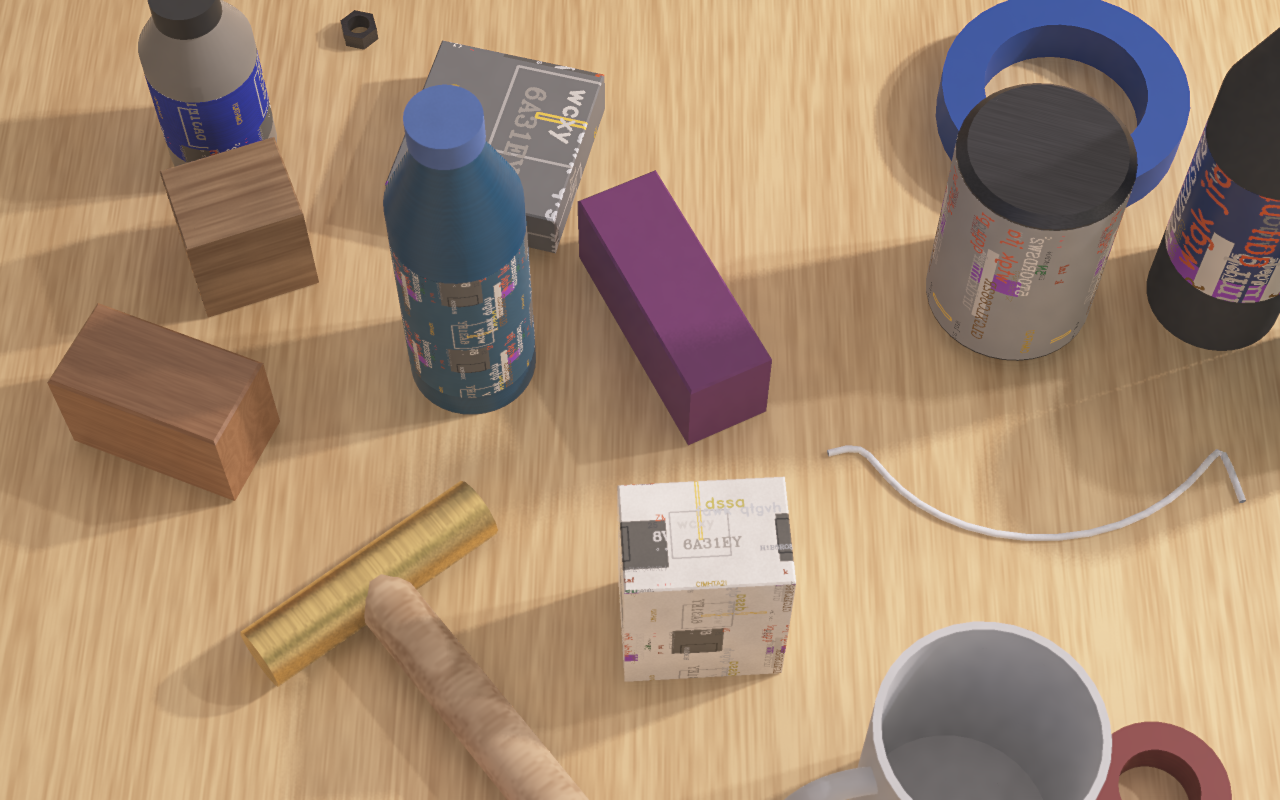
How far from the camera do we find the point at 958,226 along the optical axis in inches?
34.76

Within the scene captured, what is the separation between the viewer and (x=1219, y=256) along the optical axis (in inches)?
34.94

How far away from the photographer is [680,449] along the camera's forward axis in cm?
91.8

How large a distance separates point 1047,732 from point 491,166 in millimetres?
301

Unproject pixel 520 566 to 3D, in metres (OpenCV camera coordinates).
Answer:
(-0.050, 0.070, 0.889)

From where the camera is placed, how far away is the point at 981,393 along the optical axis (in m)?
0.932

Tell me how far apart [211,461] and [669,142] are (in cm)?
27.1

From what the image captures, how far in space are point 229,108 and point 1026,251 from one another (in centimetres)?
35.5

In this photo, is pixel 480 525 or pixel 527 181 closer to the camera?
pixel 480 525

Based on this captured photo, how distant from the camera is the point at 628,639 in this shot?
826mm

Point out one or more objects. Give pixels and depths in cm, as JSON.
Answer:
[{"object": "hammer", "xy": [416, 638], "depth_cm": 84.5}]

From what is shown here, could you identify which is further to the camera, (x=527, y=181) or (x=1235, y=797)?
(x=527, y=181)

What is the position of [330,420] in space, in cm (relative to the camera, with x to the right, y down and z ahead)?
(-13.5, 0.9, 92.4)

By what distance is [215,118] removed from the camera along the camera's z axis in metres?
0.943

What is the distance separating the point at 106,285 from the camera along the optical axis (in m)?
0.958

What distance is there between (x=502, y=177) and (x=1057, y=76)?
0.333 meters

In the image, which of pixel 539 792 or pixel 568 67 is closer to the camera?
pixel 539 792

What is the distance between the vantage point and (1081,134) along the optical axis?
34.11 inches
